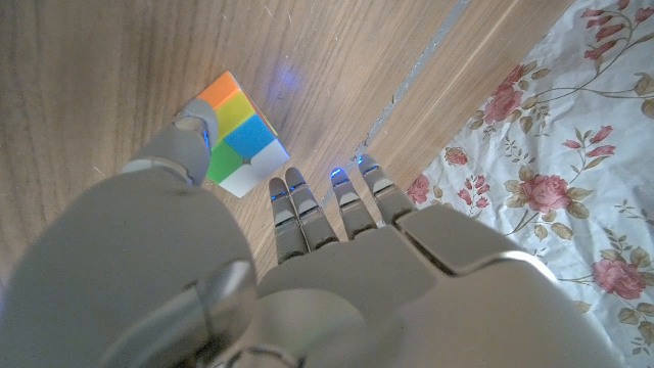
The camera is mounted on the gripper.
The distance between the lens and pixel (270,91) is 18.3 cm.
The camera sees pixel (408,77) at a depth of 26.2 cm.
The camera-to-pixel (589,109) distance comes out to 32.4 cm.
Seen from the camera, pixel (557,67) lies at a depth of 35.7 cm.
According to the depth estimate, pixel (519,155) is 38.2 cm from the camera.
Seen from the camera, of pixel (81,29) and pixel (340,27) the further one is pixel (340,27).
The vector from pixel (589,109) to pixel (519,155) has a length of 9.1 cm.
